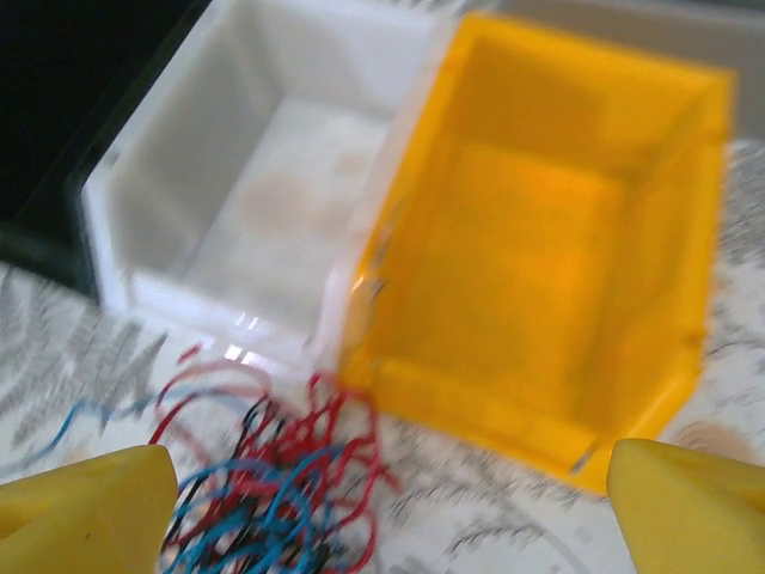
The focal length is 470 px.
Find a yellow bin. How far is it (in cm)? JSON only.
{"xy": [538, 254], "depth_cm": 25.1}
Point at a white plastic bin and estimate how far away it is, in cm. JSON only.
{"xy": [224, 194], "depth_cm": 27.3}
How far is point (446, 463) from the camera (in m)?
0.220
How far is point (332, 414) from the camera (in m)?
0.223
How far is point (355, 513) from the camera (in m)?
0.213
